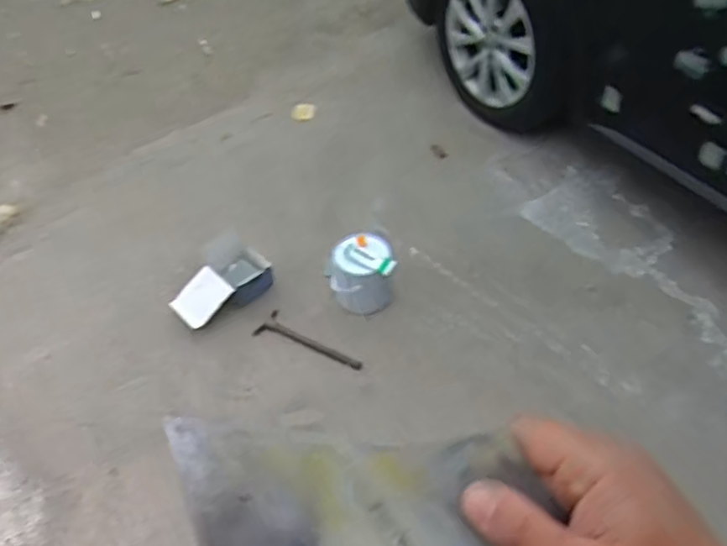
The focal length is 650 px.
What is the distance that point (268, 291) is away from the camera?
5.857 ft

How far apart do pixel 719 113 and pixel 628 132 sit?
0.31 metres

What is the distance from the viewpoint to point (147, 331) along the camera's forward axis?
68.06 inches

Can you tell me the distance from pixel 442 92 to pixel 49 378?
1535 mm

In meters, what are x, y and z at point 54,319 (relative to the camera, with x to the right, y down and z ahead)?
(-0.845, 0.127, 1.772)

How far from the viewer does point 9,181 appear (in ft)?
7.64

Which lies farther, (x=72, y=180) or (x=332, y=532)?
(x=72, y=180)

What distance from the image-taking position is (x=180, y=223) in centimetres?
200.8

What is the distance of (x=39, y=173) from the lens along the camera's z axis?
2.35 meters

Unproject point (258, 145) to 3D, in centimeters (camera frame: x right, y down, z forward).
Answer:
(-38.2, -46.5, 237.3)

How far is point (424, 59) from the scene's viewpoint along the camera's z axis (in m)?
2.40

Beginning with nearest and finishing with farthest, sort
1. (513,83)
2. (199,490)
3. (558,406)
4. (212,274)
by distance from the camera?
(199,490), (558,406), (212,274), (513,83)

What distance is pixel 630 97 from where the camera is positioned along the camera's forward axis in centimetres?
175.4

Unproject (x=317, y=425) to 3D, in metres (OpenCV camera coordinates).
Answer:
(-0.112, 0.375, 1.595)

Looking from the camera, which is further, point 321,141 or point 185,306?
point 321,141

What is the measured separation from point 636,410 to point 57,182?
2.00 m

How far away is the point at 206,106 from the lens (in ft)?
8.34

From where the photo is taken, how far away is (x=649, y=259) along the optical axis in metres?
1.83

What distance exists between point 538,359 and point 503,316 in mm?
181

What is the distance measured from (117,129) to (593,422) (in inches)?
78.32

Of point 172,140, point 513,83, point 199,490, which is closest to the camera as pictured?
point 199,490

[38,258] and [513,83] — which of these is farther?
[513,83]

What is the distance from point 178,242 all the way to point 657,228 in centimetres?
140.9
